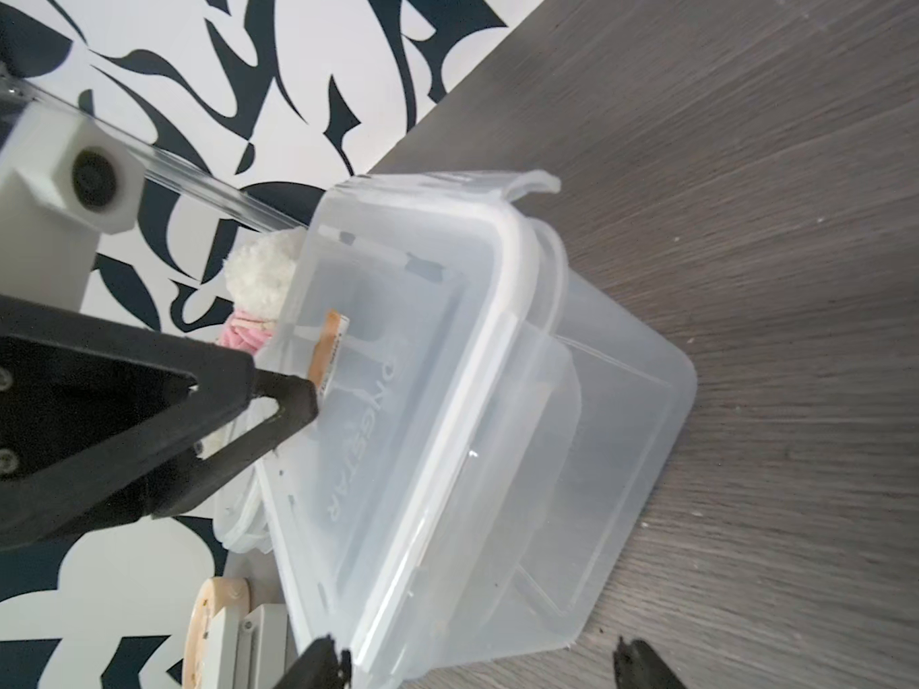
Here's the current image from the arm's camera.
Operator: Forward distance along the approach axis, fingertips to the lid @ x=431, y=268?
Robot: approximately 7.7 centimetres
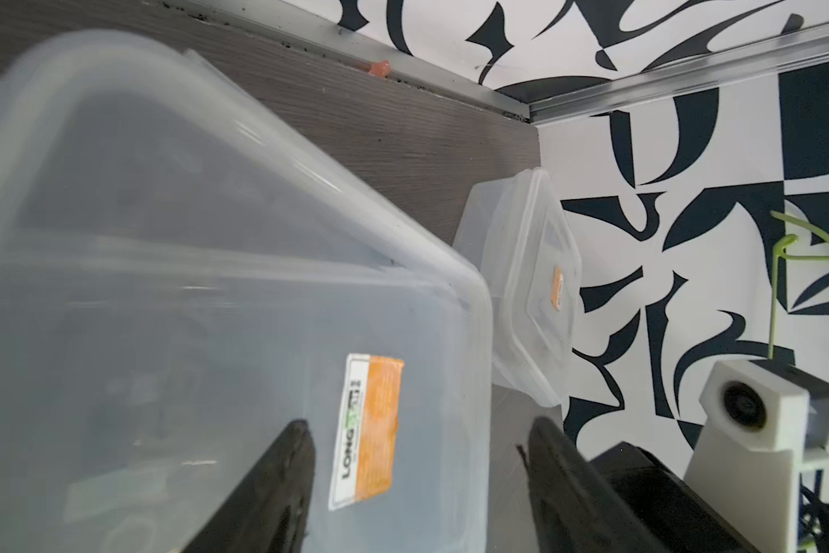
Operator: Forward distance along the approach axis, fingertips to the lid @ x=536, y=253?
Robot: approximately 23.6 centimetres
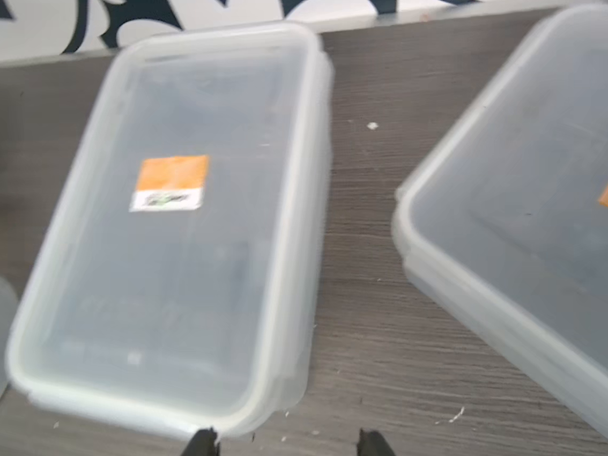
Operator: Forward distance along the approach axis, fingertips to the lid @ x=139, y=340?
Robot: approximately 7.2 centimetres
